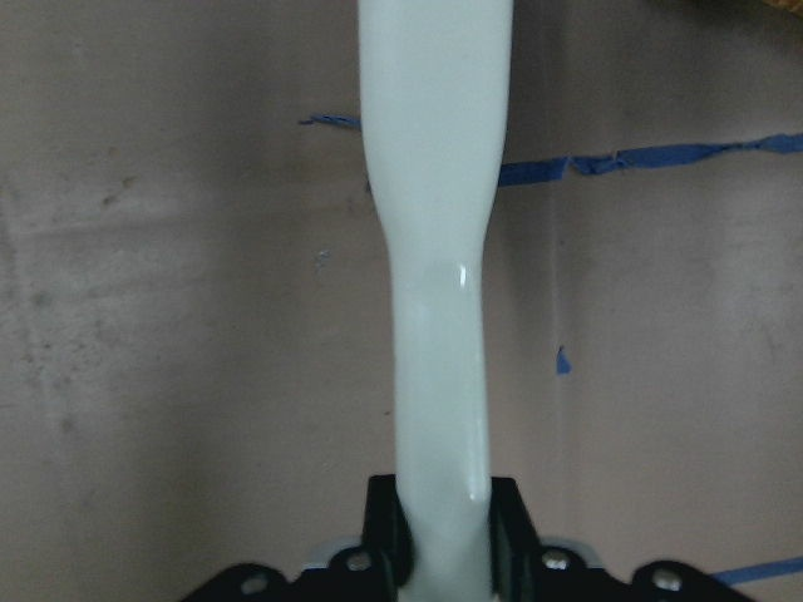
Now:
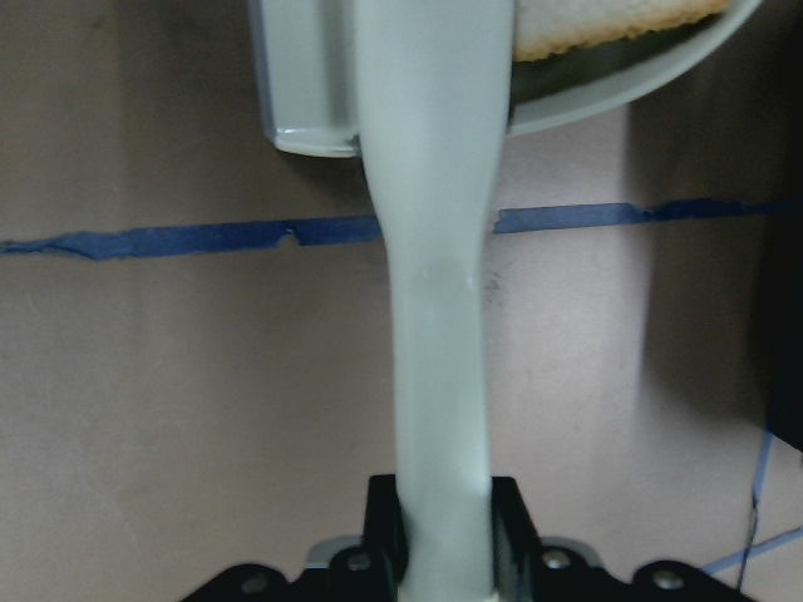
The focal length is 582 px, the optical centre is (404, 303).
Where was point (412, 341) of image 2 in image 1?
moved
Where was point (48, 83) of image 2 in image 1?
[772, 39]
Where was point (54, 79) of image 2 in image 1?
[775, 36]
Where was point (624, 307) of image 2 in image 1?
out of view
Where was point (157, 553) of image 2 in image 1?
[782, 375]
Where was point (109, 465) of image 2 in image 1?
[764, 303]
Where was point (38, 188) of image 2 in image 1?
[756, 107]
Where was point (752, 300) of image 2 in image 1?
out of view
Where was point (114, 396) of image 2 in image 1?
[775, 252]
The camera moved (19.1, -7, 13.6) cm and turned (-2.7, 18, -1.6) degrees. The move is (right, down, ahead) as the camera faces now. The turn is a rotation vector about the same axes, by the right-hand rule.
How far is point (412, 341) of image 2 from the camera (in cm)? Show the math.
In image 1: it moved, so can't triangulate
Depth ≈ 14.1 cm
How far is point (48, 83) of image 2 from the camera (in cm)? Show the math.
In image 1: (772, 39)
Lens distortion: small
With the camera's turn undone = (772, 39) rotated by (2.7, -18, 1.6) degrees = (563, 49)
Disparity in x = 563 − 48 = 515 px
Pixels from centre = 563 − 404 = 159 px
Depth = (focal length × move right − pixels from centre × move ahead) / disparity = (582 × 19.1 − 159 × 13.6) / 515 = (11116.2 − 2162.4) / 515 = 8953.8 / 515 = 17.4 cm
